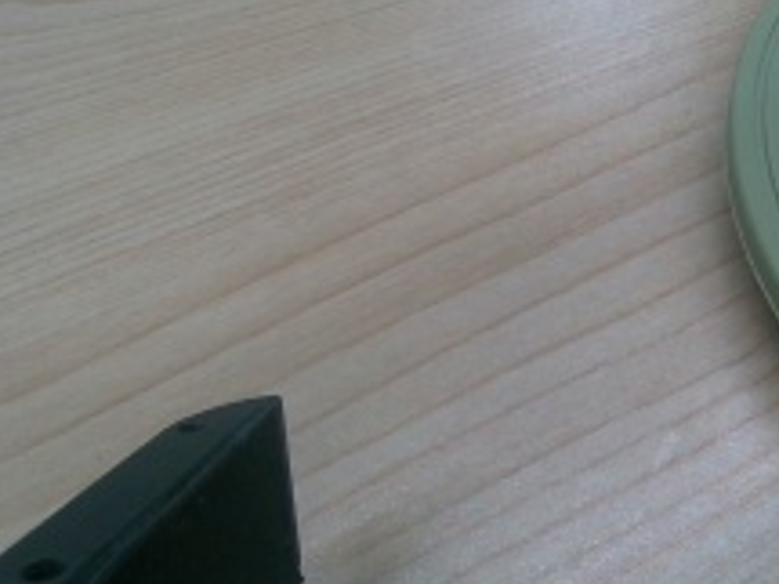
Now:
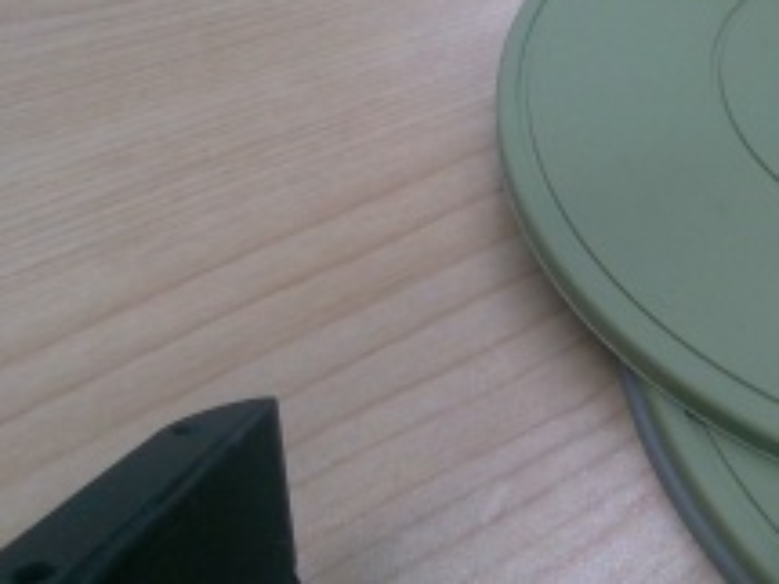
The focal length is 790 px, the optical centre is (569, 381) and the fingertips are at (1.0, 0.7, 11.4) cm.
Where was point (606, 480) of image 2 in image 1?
[773, 431]
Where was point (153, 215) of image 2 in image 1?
[317, 172]
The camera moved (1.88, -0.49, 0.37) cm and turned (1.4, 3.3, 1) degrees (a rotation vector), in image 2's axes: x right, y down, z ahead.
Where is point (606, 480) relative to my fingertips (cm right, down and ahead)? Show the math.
Same point in image 1: (773, 431)
Lens distortion: small
Without the rotation = (773, 431) rotated by (-1.4, -3.3, -1) degrees = (726, 446)
Shift in x = 726 - 606 = 120 px
Pixels from centre = 726 - 569 = 157 px
Depth = (focal length * move right - pixels from centre * move ahead) / shift = (790 * 1.88 - 157 * 0.37) / 120 = (1485.2 - 58.09) / 120 = 1427.11 / 120 = 11.9 cm
Right of the camera = (x - centre x) * depth / focal length = (606 - 569) * 11.9 / 790 = 0.6 cm
Down from the camera = (y - centre y) * depth / focal length = (480 - 381) * 11.9 / 790 = 1.5 cm
From the fingertips = (right, down, depth) - fingertips = (0.6, 1.5, 11.9) - (1.0, 0.7, 11.4) = (-0.4, 0.8, 0.5) cm
Between the fingers? yes
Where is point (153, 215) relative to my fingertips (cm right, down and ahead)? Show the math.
Same point in image 1: (317, 172)
Lens distortion: small
Without the rotation = (317, 172) rotated by (-1.4, -3.3, -1) degrees = (264, 193)
Shift in x = 264 - 153 = 111 px
Pixels from centre = 264 - 569 = -305 px
Depth = (focal length * move right - pixels from centre * move ahead) / shift = (790 * 1.88 - (-305) * 0.37) / 111 = (1485.2 - (-112.85)) / 111 = 1598.05 / 111 = 14.4 cm
Right of the camera = (x - centre x) * depth / focal length = (153 - 569) * 14.4 / 790 = -7.6 cm
Down from the camera = (y - centre y) * depth / focal length = (215 - 381) * 14.4 / 790 = -3.0 cm
From the fingertips = (right, down, depth) - fingertips = (-7.6, -3.0, 14.4) - (1.0, 0.7, 11.4) = (-8.6, -3.7, 3.0) cm
Between the fingers? no
